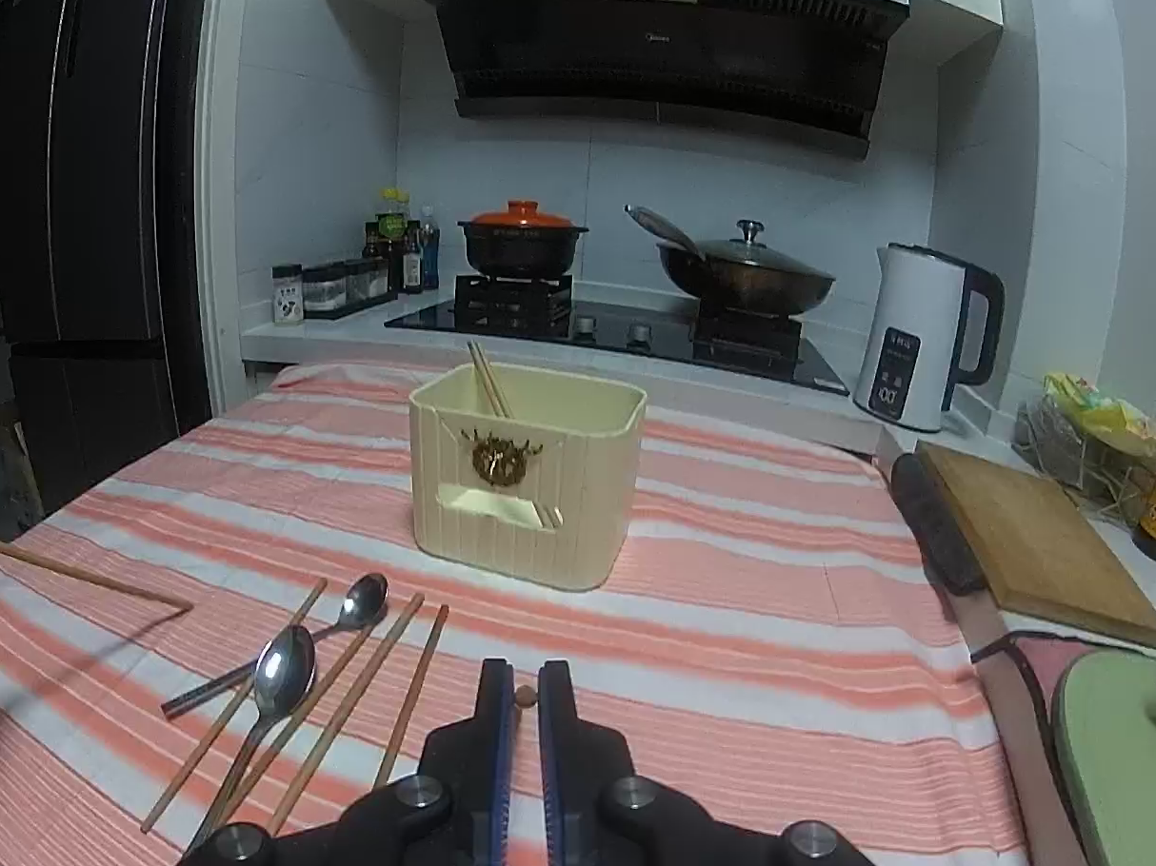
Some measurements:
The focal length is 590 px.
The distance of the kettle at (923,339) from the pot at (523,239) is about sixty-seven centimetres.
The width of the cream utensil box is seventeen centimetres.
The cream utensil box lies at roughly forty centimetres from the camera.
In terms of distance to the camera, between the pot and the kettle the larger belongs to the pot.
